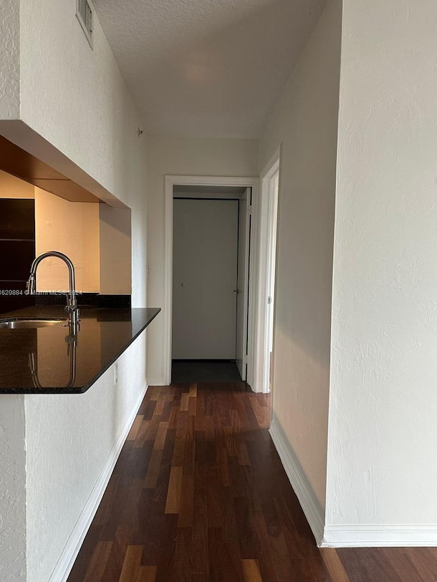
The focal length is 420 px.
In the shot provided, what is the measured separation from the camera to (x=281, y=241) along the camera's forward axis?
2.89 m

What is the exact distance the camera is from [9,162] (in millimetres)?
1766

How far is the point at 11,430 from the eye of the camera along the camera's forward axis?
1.27m

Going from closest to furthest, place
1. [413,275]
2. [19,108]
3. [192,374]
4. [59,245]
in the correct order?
1. [19,108]
2. [413,275]
3. [59,245]
4. [192,374]

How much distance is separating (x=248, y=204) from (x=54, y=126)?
9.59 ft

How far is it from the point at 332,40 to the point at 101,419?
2215mm

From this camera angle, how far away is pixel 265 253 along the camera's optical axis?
3976 mm

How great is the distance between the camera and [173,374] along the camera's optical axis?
4765 millimetres

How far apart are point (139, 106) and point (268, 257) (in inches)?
67.7

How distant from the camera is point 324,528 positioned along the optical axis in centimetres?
187

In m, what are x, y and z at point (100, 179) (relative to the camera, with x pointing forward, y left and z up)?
(2.14, 0.60, 0.57)

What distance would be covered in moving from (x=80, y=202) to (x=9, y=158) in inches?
49.4

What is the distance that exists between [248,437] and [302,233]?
1592 millimetres

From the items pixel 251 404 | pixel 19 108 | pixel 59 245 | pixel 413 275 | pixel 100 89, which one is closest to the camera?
pixel 19 108

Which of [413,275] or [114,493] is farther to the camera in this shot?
[114,493]

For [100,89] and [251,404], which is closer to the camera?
[100,89]

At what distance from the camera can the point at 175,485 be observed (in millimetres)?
2371

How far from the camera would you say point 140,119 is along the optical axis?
3.56m

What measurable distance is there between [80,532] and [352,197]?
74.8 inches

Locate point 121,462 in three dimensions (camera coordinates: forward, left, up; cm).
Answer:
(264, 61, -108)

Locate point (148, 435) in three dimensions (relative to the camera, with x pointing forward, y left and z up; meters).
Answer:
(3.03, 0.51, -1.05)

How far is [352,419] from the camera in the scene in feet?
6.13

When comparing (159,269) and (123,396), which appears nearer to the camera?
(123,396)
